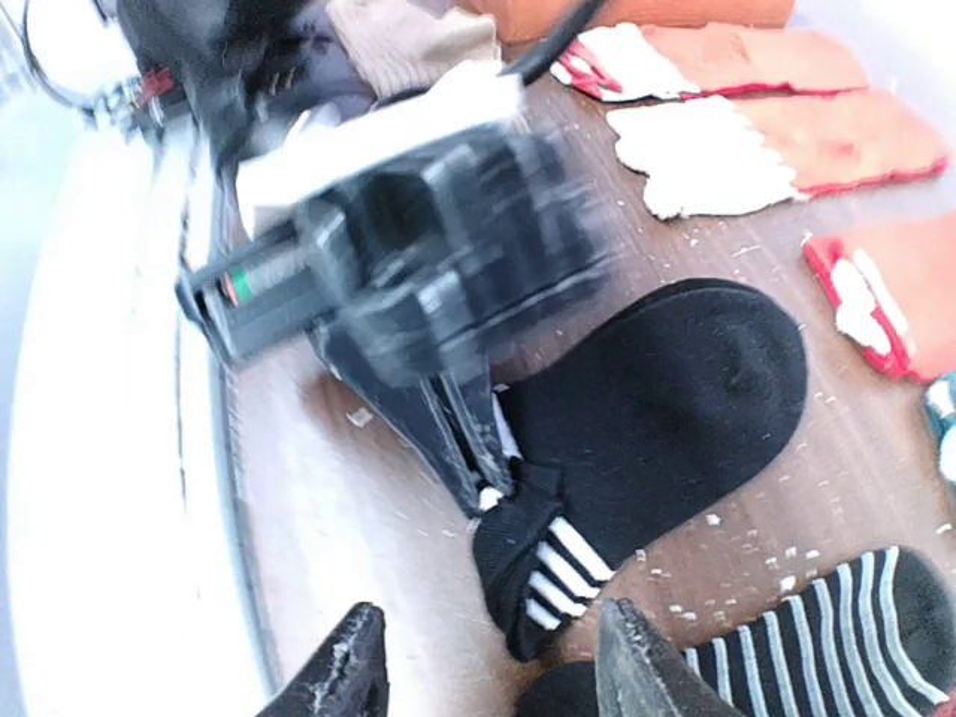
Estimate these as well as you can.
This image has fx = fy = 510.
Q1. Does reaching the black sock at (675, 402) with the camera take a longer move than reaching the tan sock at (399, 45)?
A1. no

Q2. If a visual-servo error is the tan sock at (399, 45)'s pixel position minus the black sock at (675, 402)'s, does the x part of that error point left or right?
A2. left

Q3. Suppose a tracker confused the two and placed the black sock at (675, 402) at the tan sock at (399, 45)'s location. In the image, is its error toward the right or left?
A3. left

